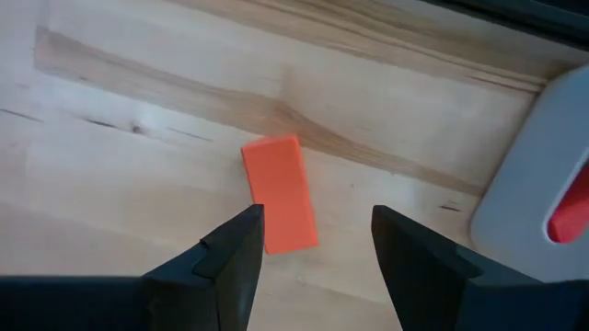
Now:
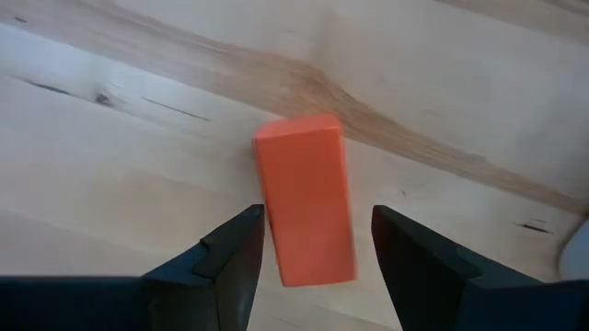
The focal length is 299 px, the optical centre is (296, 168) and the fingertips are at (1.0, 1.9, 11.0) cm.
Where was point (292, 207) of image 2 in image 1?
[270, 195]
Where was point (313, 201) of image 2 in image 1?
[284, 190]
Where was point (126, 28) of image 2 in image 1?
[155, 81]
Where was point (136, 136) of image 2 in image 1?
[160, 154]
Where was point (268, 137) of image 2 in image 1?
[251, 147]
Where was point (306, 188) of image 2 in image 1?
[278, 181]
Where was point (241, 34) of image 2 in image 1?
[231, 81]
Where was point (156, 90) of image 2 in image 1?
[175, 122]
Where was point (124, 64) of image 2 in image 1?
[153, 105]
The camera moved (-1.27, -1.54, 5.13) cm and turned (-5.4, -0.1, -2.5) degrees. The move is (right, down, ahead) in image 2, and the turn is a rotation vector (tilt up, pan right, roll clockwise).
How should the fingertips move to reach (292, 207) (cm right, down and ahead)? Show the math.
In image 1: (270, 195)
Lens distortion: small
Without the rotation = (270, 195) rotated by (5.4, 0.1, 2.5) degrees = (270, 166)
Parallax in y = 166 − 207 = -41 px
Pixels from centre = 166 − 168 = -2 px
Depth = (focal length × move down − pixels from centre × move ahead) / parallax = (299 × (-1.54) − (-2) × 5.13) / (-41) = (-460.46 − (-10.26)) / (-41) = -450.2 / (-41) = 11.0 cm
Right of the camera = (x − centre x) × depth / focal length = (292 − 296) × 11.0 / 299 = -0.1 cm
Down from the camera = (y − centre y) × depth / focal length = (207 − 168) × 11.0 / 299 = 1.4 cm
Offset = (right, down, depth) − fingertips = (-0.1, 1.4, 11.0) − (1.0, 1.9, 11.0) = (-1.1, -0.5, 0.0) cm
Between the fingers? yes
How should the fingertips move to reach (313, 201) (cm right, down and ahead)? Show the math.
In image 1: (284, 190)
Lens distortion: small
Without the rotation = (284, 190) rotated by (5.4, 0.1, 2.5) degrees = (284, 161)
Parallax in y = 161 − 201 = -40 px
Pixels from centre = 161 − 168 = -7 px
Depth = (focal length × move down − pixels from centre × move ahead) / parallax = (299 × (-1.54) − (-7) × 5.13) / (-40) = (-460.46 − (-35.91)) / (-40) = -424.55 / (-40) = 10.6 cm
Right of the camera = (x − centre x) × depth / focal length = (313 − 296) × 10.6 / 299 = 0.6 cm
Down from the camera = (y − centre y) × depth / focal length = (201 − 168) × 10.6 / 299 = 1.2 cm
Offset = (right, down, depth) − fingertips = (0.6, 1.2, 10.6) − (1.0, 1.9, 11.0) = (-0.4, -0.7, -0.4) cm
Between the fingers? yes
